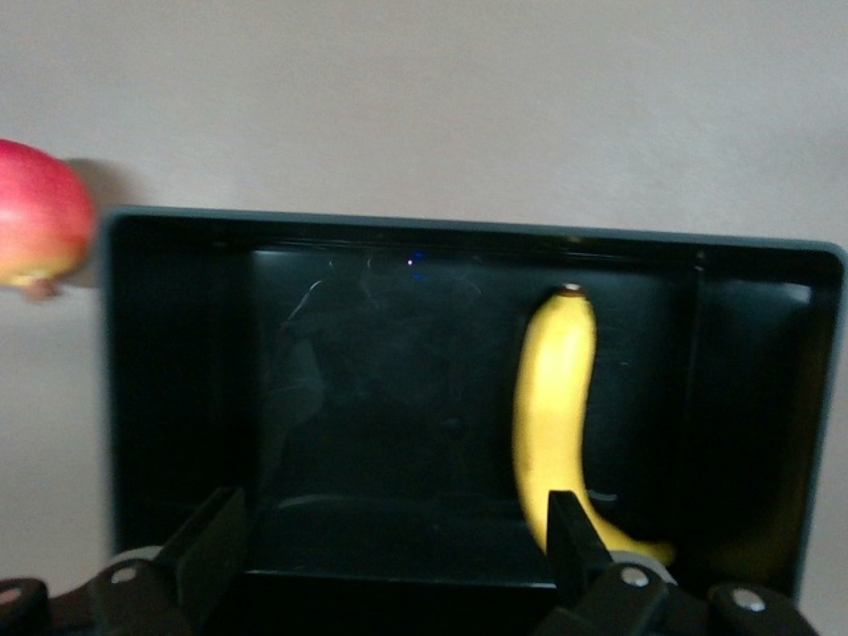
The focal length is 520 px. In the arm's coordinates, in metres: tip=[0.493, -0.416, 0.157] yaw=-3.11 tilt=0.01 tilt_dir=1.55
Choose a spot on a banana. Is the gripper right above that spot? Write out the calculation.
Banana: pixel (559, 406)
Spot straight below the gripper: (412, 396)
Offset right in the image ≈ 0.082 m
Offset up in the image ≈ 0.004 m
Image right, in the arm's axes = (cos(yaw), sin(yaw)) = (cos(-3.11), sin(-3.11)) = (-1.000, -0.032)
Image up, in the arm's axes = (-sin(yaw), cos(yaw)) = (0.032, -1.000)
Move = offset right · image right + offset up · image up = 0.082 · (-1.000, -0.032) + 0.004 · (0.032, -1.000) = (-0.082, -0.007) m
Target = tip + move = (0.493, -0.416) + (-0.082, -0.007) = (0.411, -0.423) m
Length of the move = √((-0.082)² + (-0.007)²) = 0.082 m
Lined up (within 0.02 m)? 0.082 ≥ 0.02, so no
